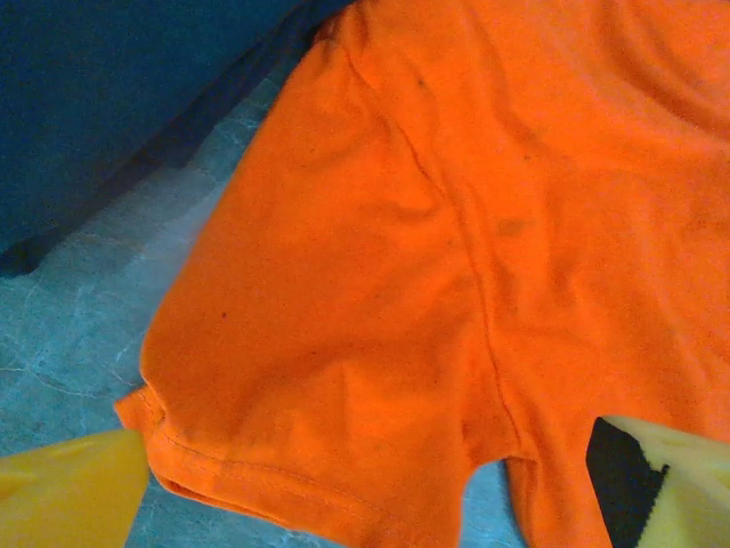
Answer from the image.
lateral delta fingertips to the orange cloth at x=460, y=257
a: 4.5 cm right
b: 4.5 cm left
a
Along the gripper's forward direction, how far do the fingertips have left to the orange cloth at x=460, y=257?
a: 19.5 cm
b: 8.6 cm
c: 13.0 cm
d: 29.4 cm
c
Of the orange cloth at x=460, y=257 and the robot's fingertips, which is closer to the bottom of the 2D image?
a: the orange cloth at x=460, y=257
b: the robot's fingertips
b
